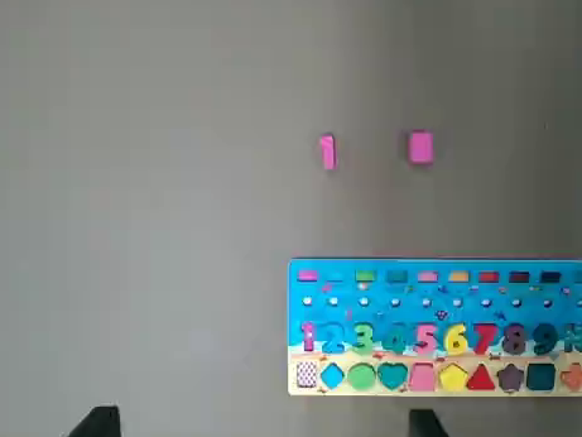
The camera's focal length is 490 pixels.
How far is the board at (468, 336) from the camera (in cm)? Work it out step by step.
Physical span ≈ 17.9 cm
Edges: (468, 259), (468, 395)
Span in pixels = 395 − 259 = 136 px
Depth = focal length × physical span / span in pixels = 490 × 17.9 / 136 = 64.5 cm
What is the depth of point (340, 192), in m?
0.59
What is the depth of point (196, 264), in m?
0.61
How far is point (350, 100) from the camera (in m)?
0.57
